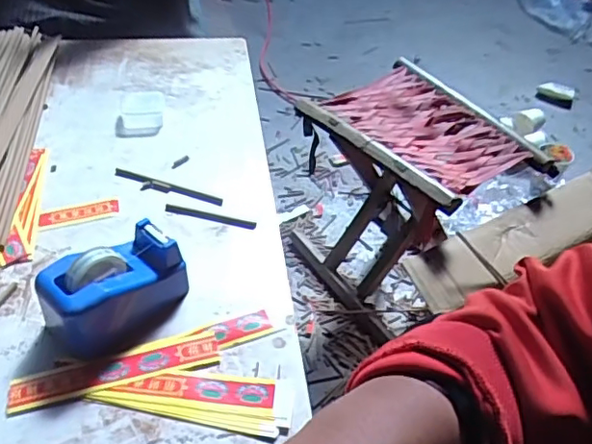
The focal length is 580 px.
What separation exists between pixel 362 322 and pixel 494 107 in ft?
2.907

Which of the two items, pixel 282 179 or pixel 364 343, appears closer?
pixel 364 343

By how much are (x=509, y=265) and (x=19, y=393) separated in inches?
23.87

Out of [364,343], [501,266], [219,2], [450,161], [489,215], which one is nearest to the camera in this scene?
[501,266]

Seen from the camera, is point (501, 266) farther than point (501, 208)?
No

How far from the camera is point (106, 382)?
37.8 centimetres

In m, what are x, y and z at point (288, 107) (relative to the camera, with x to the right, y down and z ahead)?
(-0.020, -0.287, 1.433)

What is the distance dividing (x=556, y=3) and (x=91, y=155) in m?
1.860

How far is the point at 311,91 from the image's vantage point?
1.558 meters

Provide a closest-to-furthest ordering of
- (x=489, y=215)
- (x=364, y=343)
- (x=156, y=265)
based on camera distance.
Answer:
(x=156, y=265)
(x=364, y=343)
(x=489, y=215)

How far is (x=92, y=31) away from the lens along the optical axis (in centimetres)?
80.6

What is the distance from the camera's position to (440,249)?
0.755m

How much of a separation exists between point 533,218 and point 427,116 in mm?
215

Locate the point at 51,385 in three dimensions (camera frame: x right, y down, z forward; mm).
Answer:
(-161, 108, 373)

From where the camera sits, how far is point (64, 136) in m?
0.577

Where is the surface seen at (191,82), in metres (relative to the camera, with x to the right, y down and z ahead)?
(-0.125, -0.167, 0.680)

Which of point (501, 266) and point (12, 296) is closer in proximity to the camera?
point (12, 296)

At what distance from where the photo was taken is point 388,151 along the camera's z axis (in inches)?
31.79

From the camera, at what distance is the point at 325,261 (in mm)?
1048

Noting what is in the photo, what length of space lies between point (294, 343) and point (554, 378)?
0.595ft

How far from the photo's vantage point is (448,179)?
79.9 centimetres

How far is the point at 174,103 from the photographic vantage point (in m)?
0.647

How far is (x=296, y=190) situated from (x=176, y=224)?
720mm
